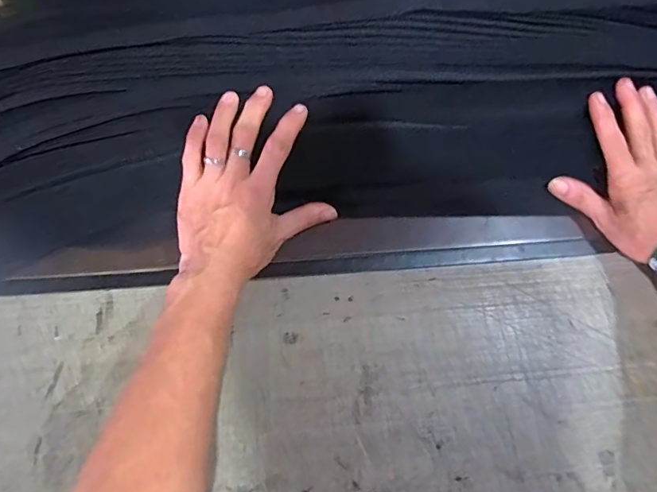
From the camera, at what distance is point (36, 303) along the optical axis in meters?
0.405

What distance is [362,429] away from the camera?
392 millimetres

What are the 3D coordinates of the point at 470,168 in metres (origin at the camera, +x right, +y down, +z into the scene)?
(0.140, -0.079, 0.438)

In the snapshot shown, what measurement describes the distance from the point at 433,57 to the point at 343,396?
32.2 centimetres

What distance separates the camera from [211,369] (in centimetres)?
32.1

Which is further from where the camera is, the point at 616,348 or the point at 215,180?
the point at 616,348

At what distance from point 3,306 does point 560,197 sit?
1.737ft

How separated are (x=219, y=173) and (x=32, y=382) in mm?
234

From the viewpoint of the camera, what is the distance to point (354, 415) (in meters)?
0.394

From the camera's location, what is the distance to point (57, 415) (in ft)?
1.253

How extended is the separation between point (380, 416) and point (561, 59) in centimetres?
37.3

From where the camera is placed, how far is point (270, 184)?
376mm

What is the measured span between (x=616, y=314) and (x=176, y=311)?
38.8cm

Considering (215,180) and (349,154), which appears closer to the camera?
(215,180)

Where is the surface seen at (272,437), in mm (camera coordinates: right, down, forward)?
(-46, 153, 388)

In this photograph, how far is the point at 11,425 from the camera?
1.238 ft

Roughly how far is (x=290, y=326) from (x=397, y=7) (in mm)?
318

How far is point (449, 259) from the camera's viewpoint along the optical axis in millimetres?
436

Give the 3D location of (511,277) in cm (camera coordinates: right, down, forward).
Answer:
(17.3, 2.7, 43.3)

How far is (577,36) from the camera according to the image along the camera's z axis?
41.9 centimetres

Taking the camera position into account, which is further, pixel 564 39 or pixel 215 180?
pixel 564 39
